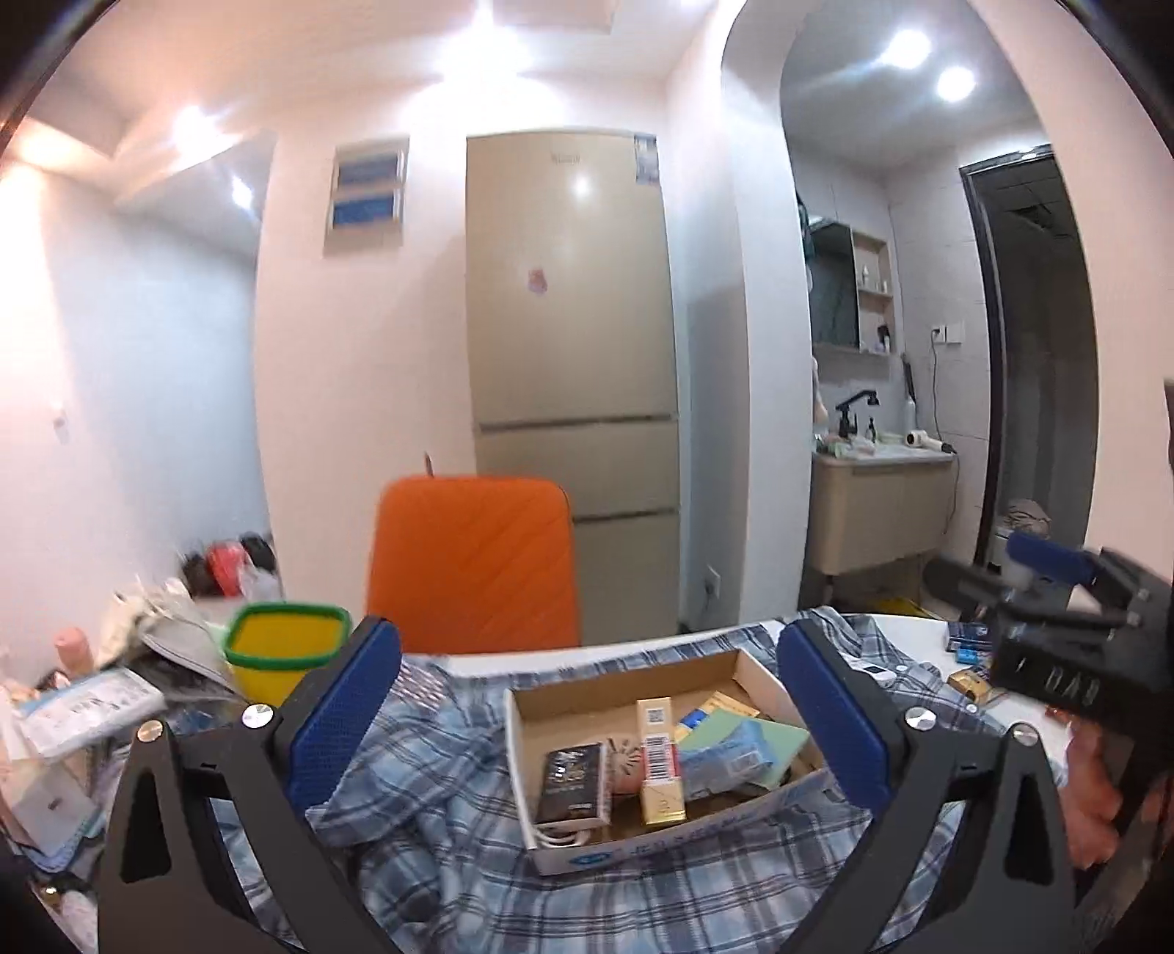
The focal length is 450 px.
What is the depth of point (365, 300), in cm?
139.7
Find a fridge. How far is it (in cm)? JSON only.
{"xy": [572, 359], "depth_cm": 106.4}
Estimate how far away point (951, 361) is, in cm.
148.5
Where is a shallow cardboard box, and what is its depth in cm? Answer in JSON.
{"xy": [552, 717], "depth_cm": 38.8}
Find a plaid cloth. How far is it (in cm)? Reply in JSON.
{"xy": [422, 829], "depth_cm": 23.3}
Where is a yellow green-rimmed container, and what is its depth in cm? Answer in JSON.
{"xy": [275, 643], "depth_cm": 38.1}
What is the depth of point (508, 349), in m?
1.035
